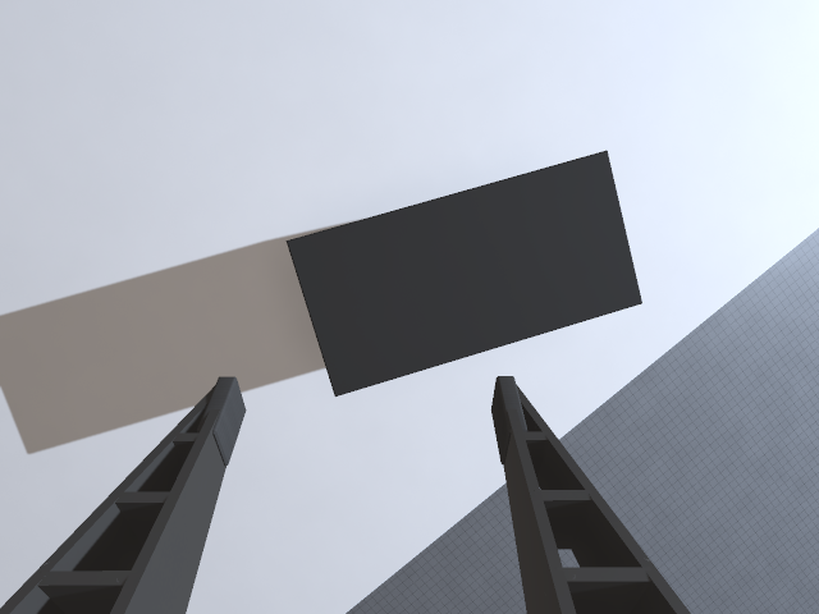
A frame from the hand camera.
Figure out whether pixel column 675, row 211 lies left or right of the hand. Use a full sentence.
To line up with pixel column 675, row 211, the gripper must shift right.
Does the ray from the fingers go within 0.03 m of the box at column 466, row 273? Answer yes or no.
no
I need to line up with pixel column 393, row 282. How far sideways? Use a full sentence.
The lateral move that lines the hand up with pixel column 393, row 282 is 0.005 m to the right.
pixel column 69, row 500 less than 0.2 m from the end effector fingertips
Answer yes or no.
no
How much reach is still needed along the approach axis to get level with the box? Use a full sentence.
Moving straight along its axis, the tool tip reaches the level of the box after 0.120 m.
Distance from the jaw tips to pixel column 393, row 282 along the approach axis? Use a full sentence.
Ignoring sideways offset, pixel column 393, row 282 is ahead of the fingertips along the approach axis by 0.115 m.
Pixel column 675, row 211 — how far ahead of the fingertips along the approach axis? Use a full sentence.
Moving straight along its axis, the tool tip reaches the level of pixel column 675, row 211 after 0.228 m.
